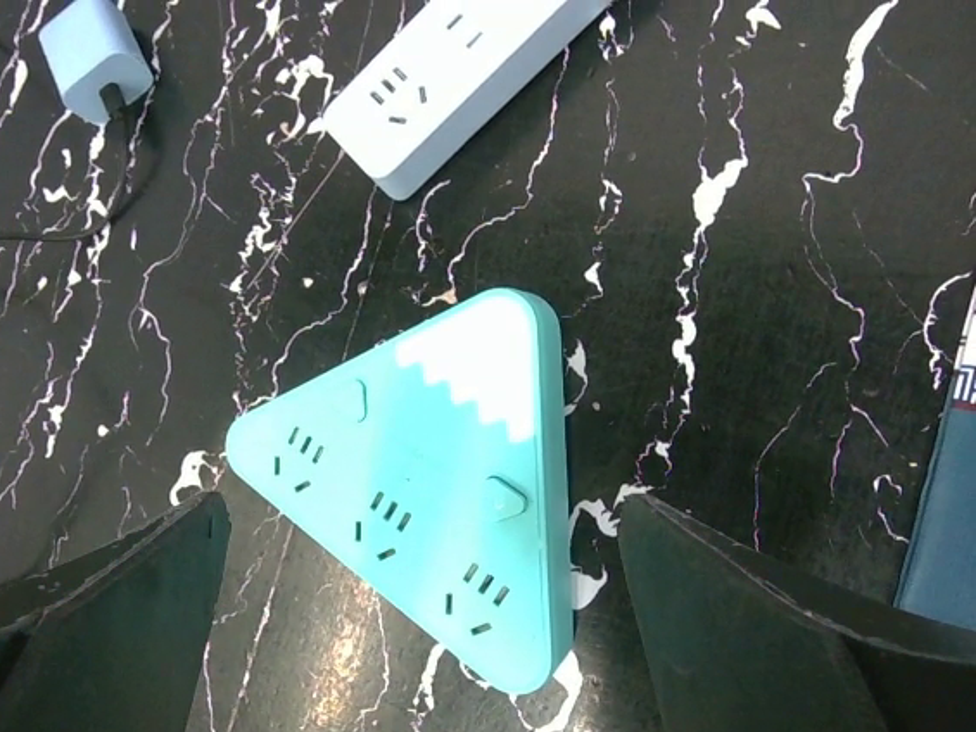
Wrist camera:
**Is the pointing axis of your fingers within 5cm of the teal triangular socket block at (417,458)? (Y/N)**
N

**Still short of the teal triangular socket block at (417,458) after the jaws advance 4cm straight ahead? (Y/N)**
Y

**Relative to the hand, does the pale blue plug at (90,50) fall on the left or right?**
To grasp the pale blue plug at (90,50), the jaws have to slide left.

**Do you need to move left to be aligned with the white power strip at (460,61)? (Y/N)**
N

